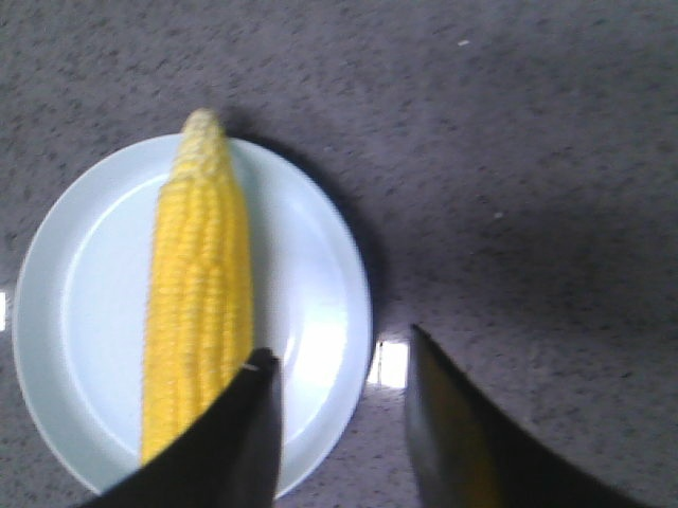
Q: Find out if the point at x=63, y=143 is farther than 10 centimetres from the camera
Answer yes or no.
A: yes
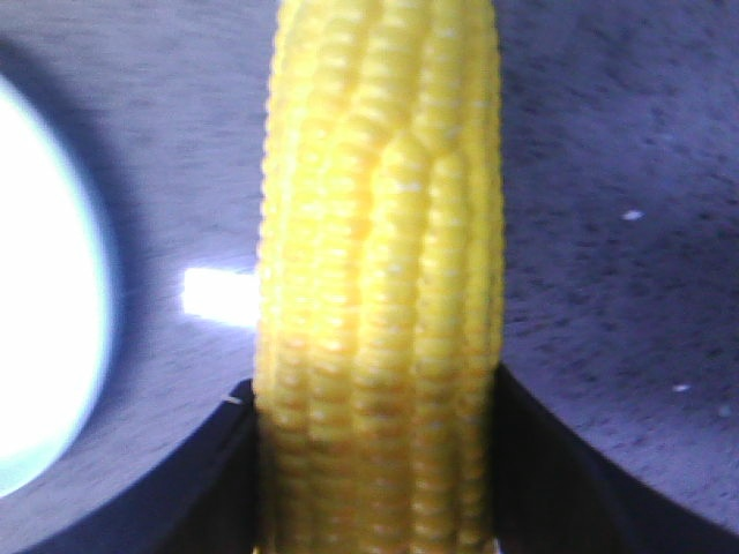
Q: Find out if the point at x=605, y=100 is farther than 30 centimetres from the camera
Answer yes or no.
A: no
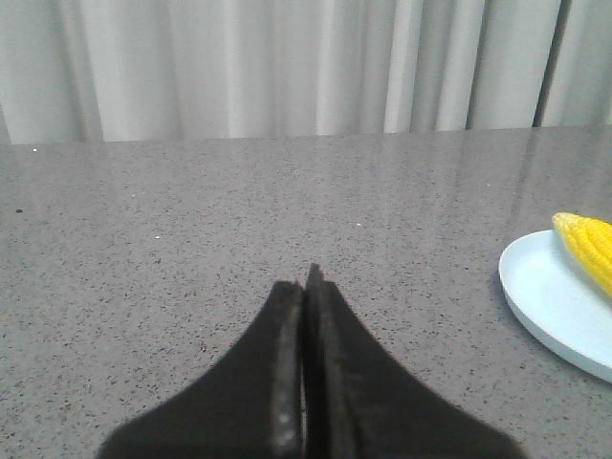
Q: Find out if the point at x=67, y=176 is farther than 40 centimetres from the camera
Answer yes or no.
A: yes
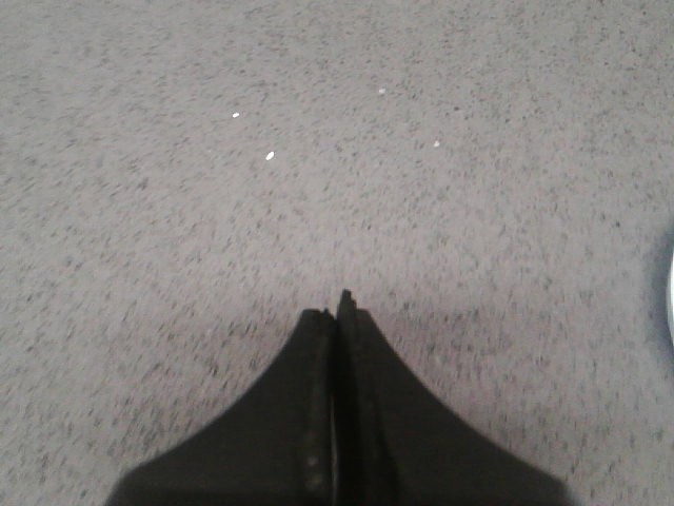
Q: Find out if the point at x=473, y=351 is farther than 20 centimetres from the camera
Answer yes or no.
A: yes
